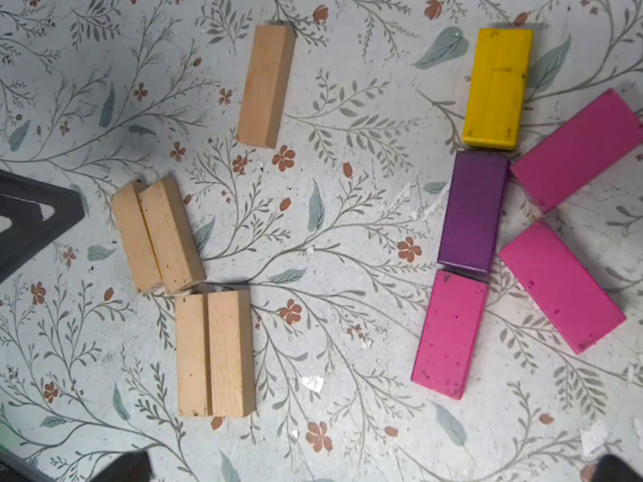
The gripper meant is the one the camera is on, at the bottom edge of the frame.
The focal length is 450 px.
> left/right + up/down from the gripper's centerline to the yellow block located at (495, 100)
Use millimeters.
Move 65 mm right and 37 mm up.
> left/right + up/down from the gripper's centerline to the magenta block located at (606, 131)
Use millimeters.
Move 115 mm right and 29 mm up.
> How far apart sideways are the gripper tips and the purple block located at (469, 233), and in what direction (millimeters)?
Looks like 51 mm right.
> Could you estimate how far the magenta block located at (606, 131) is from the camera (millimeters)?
It's about 222 mm away.
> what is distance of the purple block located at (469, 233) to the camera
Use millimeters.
Its depth is about 241 mm.
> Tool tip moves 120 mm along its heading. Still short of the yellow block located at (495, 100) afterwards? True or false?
true
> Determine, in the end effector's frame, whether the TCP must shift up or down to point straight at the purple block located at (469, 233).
Move down.
